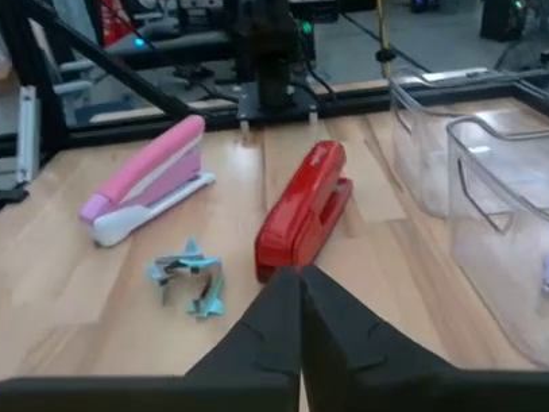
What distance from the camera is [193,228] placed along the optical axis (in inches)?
17.62

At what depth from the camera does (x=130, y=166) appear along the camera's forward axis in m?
0.447

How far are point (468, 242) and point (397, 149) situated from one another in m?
0.182

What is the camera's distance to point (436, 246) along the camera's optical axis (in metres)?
0.383

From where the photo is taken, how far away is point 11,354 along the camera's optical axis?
1.046 ft

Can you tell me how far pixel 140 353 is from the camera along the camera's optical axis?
12.17 inches

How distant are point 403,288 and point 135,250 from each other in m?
0.250

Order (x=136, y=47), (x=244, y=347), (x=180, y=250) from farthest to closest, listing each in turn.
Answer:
1. (x=136, y=47)
2. (x=180, y=250)
3. (x=244, y=347)

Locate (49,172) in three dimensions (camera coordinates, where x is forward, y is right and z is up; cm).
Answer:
(63.3, -33.3, 5.0)

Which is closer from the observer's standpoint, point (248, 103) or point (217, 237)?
point (217, 237)

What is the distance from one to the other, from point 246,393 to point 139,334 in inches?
12.54

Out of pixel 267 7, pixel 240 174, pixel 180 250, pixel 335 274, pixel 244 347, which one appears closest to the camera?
pixel 244 347

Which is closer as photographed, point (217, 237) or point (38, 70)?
point (217, 237)

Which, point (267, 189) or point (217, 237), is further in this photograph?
point (267, 189)

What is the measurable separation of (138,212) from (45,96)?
349 mm

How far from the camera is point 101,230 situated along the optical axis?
42.0 centimetres

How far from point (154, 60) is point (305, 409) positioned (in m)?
1.091

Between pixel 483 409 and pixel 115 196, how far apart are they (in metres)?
0.428

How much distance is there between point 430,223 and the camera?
0.414 metres

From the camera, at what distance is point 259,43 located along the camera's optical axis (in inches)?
24.24

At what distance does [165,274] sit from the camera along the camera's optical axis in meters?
0.355

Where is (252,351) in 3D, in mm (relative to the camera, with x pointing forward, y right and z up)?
(63, -3, -21)

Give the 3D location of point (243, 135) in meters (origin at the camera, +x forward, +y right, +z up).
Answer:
(0.669, -0.048, 0.107)
